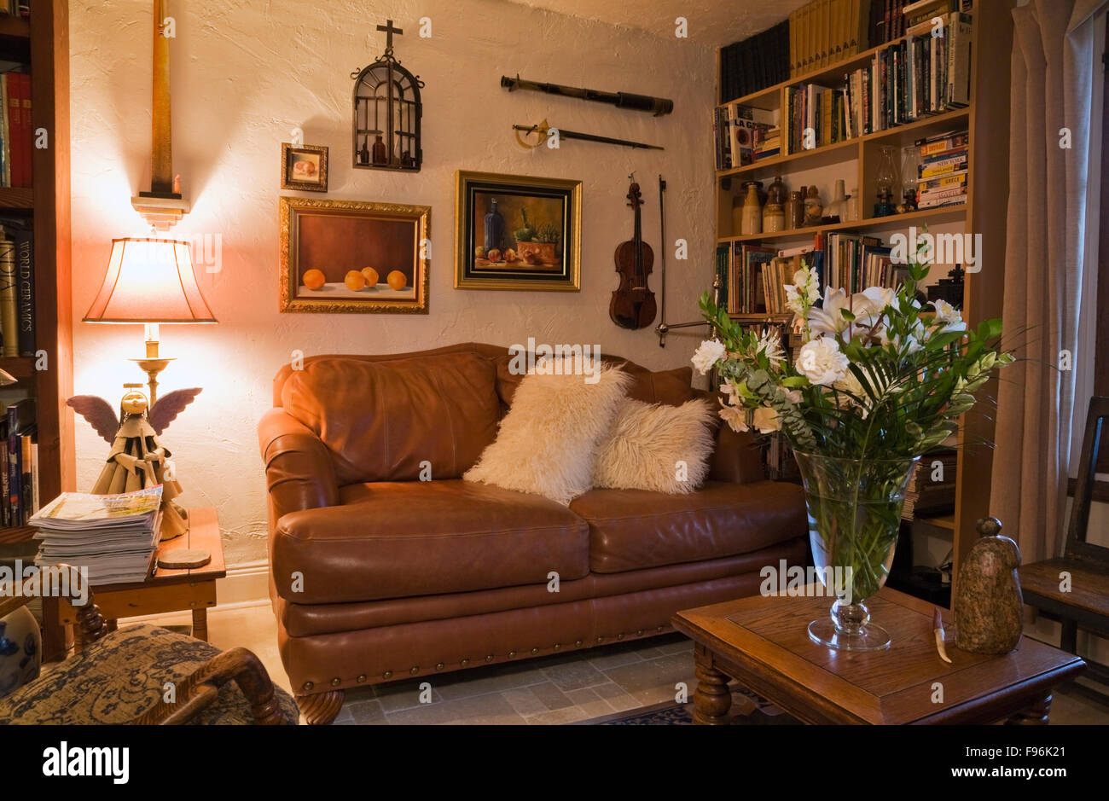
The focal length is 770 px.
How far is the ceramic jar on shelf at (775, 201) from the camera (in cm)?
378.3
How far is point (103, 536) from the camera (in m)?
1.922
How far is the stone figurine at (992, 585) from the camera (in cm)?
150.9
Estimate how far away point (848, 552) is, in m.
1.532
